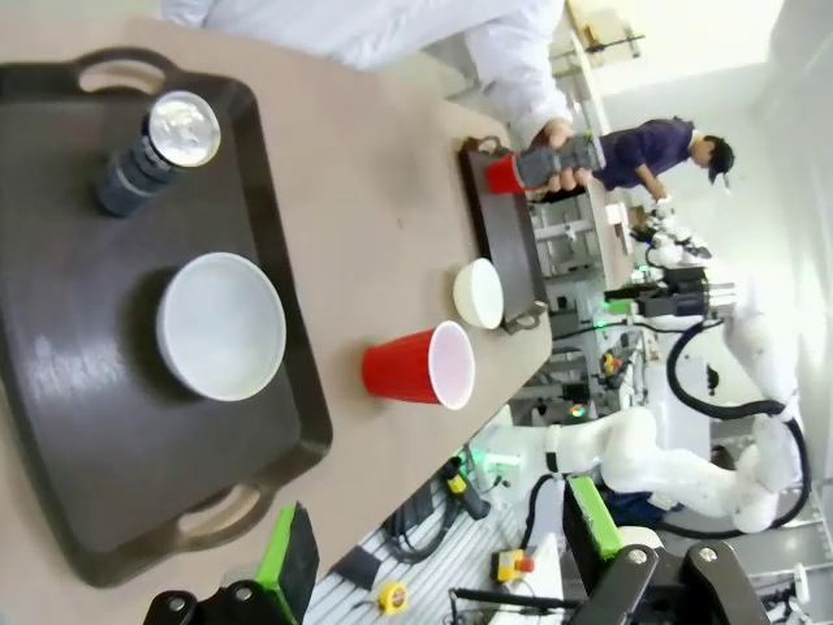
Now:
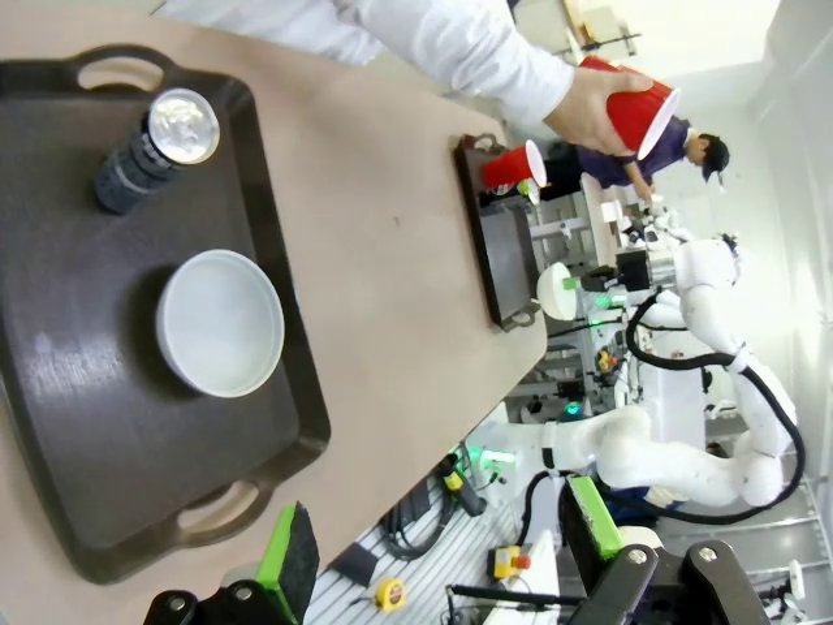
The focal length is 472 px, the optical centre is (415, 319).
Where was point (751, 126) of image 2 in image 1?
[756, 128]
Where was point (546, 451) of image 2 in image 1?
[549, 454]
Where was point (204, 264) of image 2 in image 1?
[206, 267]
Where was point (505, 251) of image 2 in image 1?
[510, 254]
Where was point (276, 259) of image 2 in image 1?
[278, 262]
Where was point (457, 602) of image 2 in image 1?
[460, 605]
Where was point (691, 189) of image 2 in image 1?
[697, 191]
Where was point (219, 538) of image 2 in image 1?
[219, 542]
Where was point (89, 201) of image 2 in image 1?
[90, 204]
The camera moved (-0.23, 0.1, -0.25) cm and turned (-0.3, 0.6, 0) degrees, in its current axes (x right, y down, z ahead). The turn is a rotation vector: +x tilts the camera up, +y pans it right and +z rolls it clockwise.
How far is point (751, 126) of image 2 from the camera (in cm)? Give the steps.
Match in image 1: (756, 128)
Lens distortion: too large to triangulate
Depth by eye ≈ 360.7 cm
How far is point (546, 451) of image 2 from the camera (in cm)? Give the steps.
Match in image 1: (549, 454)
Lens distortion: small
With the camera's turn undone = (549, 454) rotated by (0.3, -0.6, 0) degrees = (543, 451)
Parallax in x = 543 − 546 = -3 px, too small to triangulate
Depth by eye ≈ 101.0 cm
